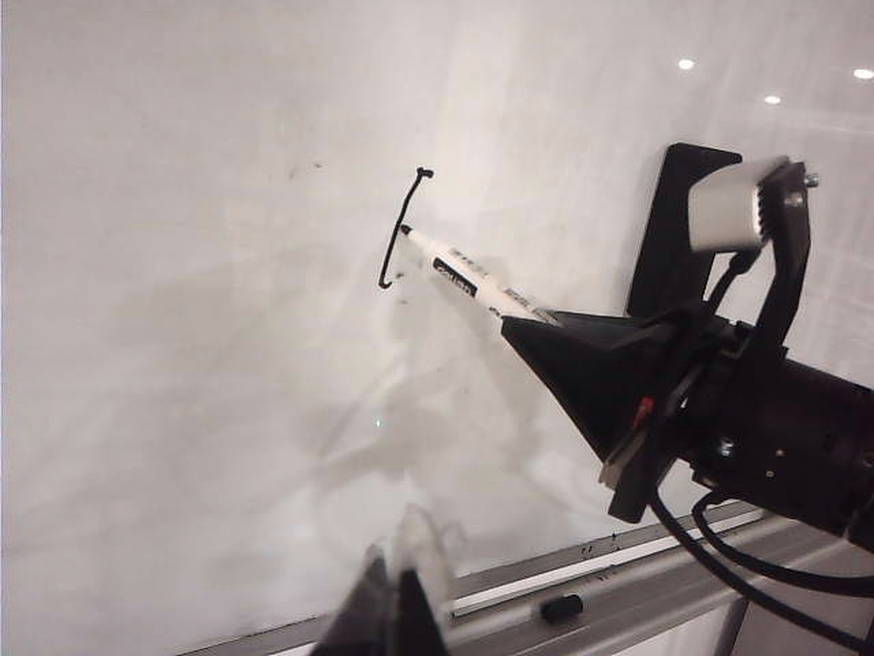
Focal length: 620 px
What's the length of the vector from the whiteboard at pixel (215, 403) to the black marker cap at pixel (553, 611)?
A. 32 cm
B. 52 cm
A.
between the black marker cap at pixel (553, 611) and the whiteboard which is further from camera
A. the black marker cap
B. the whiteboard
A.
